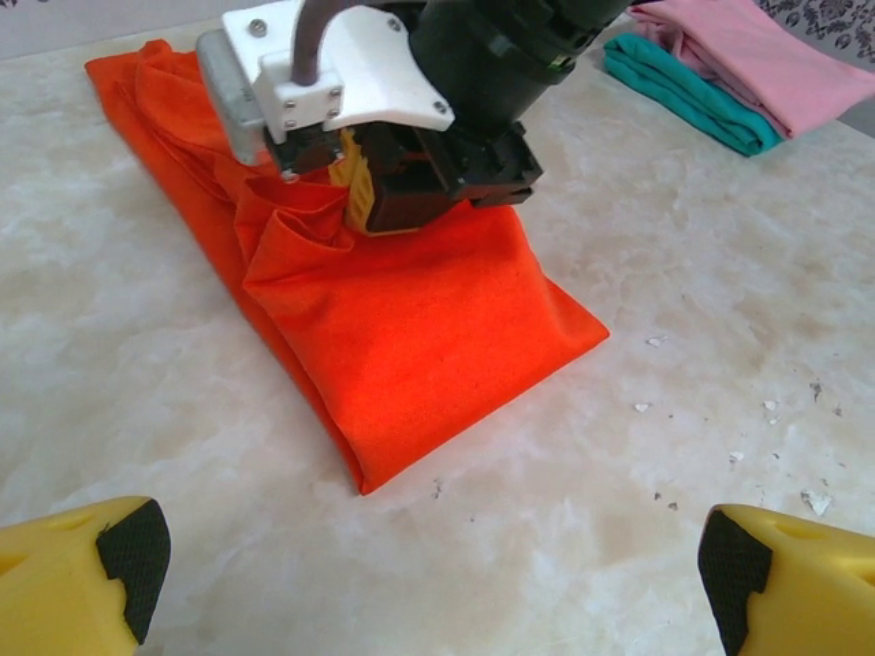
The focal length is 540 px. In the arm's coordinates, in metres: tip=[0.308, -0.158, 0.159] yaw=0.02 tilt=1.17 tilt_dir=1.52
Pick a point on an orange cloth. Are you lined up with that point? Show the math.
Orange cloth: pixel (405, 335)
Going straight down, the gripper lands: below the image
Offset right in the image ~ 0.003 m
Offset up in the image ~ 0.128 m
Image right, in the arm's axes = (cos(yaw), sin(yaw)) = (cos(0.02), sin(0.02)) = (1.000, 0.020)
Image up, in the arm's axes = (-sin(yaw), cos(yaw)) = (-0.020, 1.000)
Move = offset right * image right + offset up * image up = 0.003 * (1.000, 0.020) + 0.128 * (-0.020, 1.000) = (0.000, 0.128) m
Goal = tip + move = (0.308, -0.158) + (0.000, 0.128) = (0.308, -0.030) m
Length of the move = sqrt(0.000**2 + 0.128**2) = 0.128 m
Lined up (within 0.02 m)? 0.128 >= 0.02, so no
